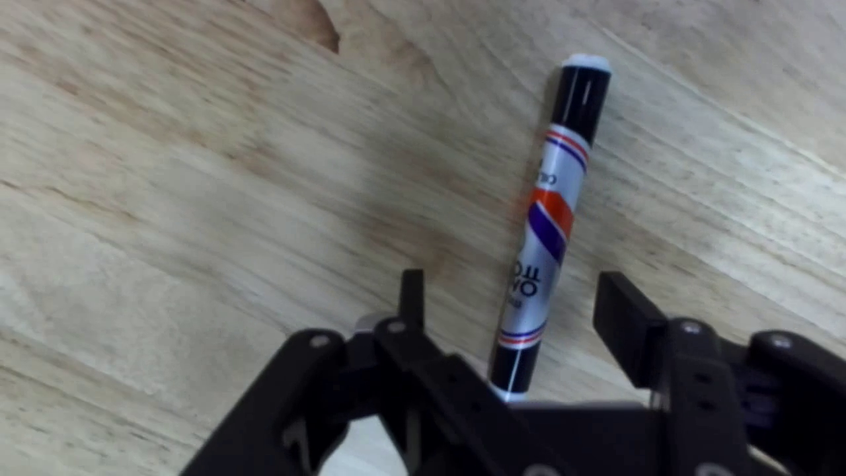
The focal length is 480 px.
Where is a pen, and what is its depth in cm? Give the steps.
Position in the image: (585, 70)
Edge pixels: (526, 222), (570, 233)
Span in pixels = √((570 - 526)² + (233 - 222)²) = 45 px
Actual span ≈ 1.5 cm
Depth = focal length · actual span / span in pixels = 480 · 1.5 / 45 = 16.0 cm
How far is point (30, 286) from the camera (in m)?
0.187
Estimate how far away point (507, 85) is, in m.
0.168
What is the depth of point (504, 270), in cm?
18.1
